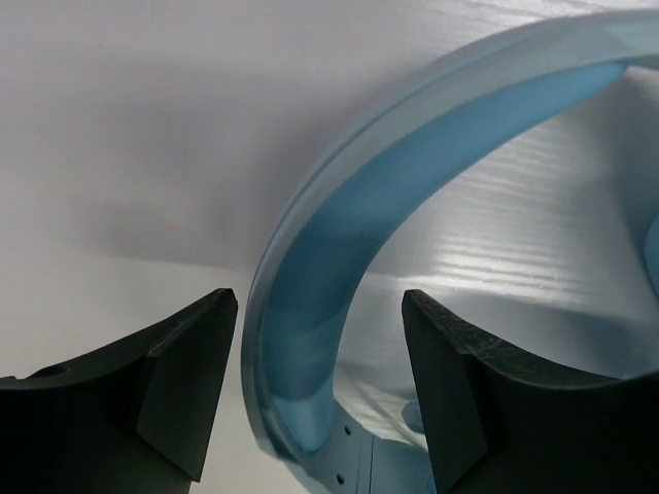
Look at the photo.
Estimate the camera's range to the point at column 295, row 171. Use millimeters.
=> 146 millimeters
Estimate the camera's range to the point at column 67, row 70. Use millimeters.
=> 136 millimeters
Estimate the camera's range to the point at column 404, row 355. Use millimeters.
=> 178 millimeters
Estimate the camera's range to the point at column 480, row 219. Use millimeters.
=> 150 millimeters
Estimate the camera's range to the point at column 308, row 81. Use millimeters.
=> 133 millimeters
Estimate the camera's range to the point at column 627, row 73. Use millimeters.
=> 126 millimeters
